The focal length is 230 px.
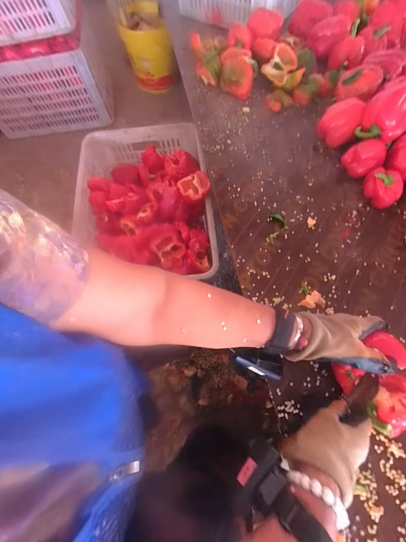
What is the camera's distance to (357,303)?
40.0cm

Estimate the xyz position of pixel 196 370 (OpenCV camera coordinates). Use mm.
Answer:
(-16, 312, 705)

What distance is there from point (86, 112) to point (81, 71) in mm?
220

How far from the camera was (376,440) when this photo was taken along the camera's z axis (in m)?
0.311

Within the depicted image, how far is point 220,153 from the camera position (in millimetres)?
558

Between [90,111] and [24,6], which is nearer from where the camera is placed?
[24,6]

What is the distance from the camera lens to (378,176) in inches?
16.96

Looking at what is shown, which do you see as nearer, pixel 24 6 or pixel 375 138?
pixel 375 138

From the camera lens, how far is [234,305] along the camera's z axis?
27.9 cm

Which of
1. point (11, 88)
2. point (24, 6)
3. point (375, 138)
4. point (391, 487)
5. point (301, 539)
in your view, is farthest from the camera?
point (11, 88)

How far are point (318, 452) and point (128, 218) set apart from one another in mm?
622

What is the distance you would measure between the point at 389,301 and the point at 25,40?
49.82 inches

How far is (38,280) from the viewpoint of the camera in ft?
0.487

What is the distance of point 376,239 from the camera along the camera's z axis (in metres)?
0.446

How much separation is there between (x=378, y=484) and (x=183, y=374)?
0.510m

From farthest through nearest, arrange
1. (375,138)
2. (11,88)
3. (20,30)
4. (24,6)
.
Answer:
(11,88), (20,30), (24,6), (375,138)

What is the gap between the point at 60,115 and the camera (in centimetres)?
98.6

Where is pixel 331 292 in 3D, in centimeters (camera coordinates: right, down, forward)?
(23.7, 4.1, 40.8)

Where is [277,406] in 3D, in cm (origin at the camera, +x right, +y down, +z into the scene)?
(11.6, 21.0, 34.1)

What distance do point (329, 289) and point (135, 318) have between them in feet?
1.140

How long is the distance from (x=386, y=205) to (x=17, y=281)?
60.2 cm

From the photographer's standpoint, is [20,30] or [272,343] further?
[20,30]

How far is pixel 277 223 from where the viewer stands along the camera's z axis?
1.514 ft
